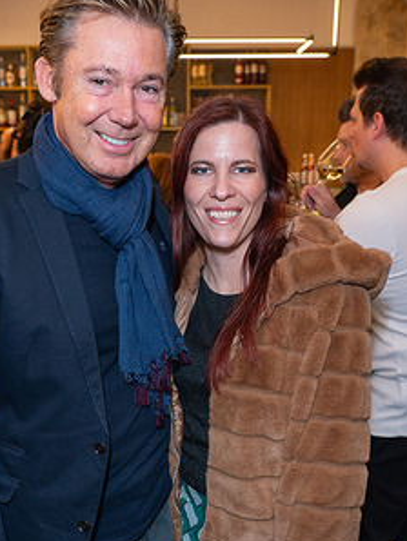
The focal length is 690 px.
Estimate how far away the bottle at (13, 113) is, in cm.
741.4
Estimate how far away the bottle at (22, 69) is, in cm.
701.1
